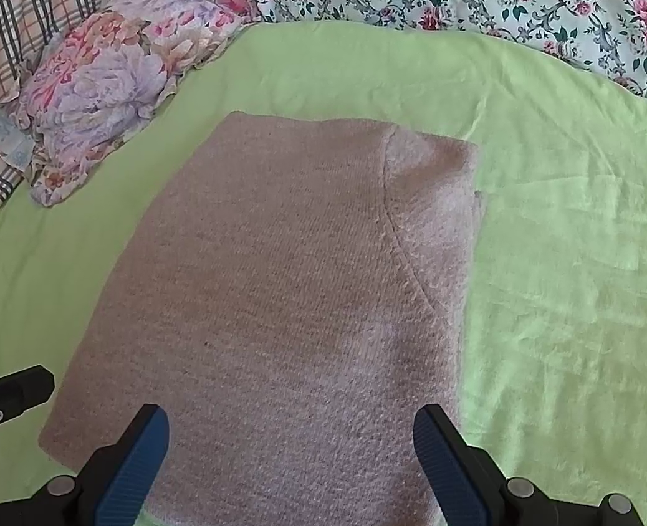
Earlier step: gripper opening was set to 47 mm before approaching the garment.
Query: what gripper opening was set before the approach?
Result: The gripper opening was set to 47 mm.
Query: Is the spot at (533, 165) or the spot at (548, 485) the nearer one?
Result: The spot at (548, 485).
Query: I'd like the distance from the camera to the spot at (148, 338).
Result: 17.8 centimetres.
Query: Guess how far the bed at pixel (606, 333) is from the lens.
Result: 19.5 centimetres.
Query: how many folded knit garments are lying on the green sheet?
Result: one
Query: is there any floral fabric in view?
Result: yes
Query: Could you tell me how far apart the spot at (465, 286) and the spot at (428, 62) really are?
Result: 28.2 centimetres.
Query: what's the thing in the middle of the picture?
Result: a folded pinkish-brown knit garment, looks like a sweater
